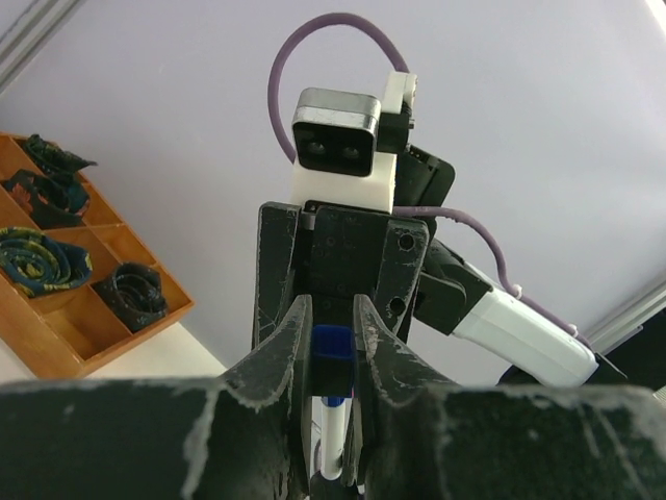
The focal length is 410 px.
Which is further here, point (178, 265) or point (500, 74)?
point (178, 265)

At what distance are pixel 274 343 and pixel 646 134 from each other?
81.0 centimetres

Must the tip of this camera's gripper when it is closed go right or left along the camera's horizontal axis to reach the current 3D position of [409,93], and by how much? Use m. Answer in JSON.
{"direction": "right", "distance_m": 0.038}

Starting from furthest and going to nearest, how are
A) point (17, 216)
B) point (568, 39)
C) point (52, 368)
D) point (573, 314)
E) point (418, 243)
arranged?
point (573, 314)
point (568, 39)
point (17, 216)
point (52, 368)
point (418, 243)

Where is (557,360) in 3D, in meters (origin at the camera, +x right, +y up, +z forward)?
(0.212, -0.109, 0.393)

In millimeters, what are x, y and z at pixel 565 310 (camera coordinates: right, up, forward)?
(413, -113, 736)

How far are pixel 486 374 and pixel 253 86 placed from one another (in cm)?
65.6

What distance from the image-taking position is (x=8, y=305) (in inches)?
15.79

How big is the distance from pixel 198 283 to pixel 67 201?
255mm

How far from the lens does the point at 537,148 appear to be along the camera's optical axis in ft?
2.217

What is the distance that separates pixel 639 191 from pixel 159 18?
2.778 ft

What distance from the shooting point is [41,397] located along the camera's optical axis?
0.110 ft

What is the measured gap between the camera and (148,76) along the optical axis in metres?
0.655

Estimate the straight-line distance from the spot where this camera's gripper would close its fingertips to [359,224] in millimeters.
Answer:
73

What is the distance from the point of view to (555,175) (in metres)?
0.685

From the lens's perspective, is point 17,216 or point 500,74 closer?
point 17,216

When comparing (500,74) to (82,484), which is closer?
(82,484)

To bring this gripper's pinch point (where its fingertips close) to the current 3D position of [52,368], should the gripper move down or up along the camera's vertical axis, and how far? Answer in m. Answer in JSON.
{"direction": "down", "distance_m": 0.101}

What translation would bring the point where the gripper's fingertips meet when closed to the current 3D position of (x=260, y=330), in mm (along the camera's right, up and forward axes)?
(-37, -21, 51)

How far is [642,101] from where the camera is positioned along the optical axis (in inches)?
25.98

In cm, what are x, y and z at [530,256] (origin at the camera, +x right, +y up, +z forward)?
(33.7, -1.3, 71.5)

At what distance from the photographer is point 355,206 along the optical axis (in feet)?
0.714

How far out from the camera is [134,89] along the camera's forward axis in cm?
65.9

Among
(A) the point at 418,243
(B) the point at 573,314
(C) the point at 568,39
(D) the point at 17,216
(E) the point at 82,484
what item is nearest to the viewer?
(E) the point at 82,484

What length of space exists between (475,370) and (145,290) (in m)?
0.581

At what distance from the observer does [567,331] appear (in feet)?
1.405

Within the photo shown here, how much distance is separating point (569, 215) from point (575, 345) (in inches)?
14.88
